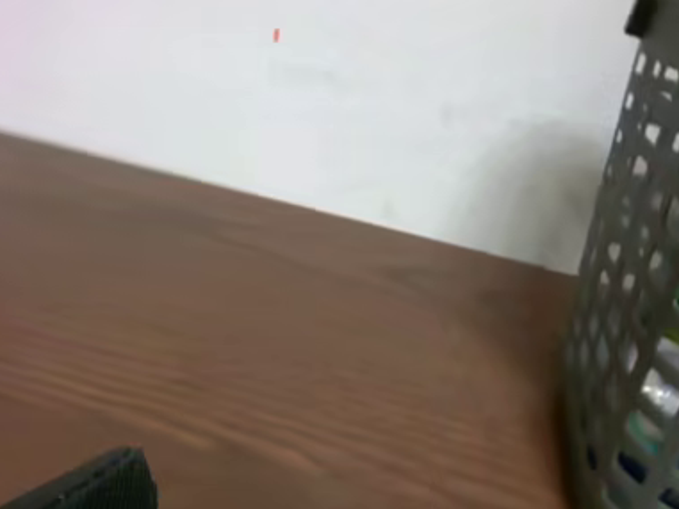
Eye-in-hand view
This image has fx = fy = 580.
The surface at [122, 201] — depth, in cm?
It's 58.8 cm away.
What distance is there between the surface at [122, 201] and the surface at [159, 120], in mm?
approx 109 mm
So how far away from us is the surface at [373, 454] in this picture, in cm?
Somewhere near 33.8 cm.
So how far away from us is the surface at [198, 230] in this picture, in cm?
It's roughly 56.1 cm from the lens.
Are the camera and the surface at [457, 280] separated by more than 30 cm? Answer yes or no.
yes
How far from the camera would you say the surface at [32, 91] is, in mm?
663 mm, roughly.
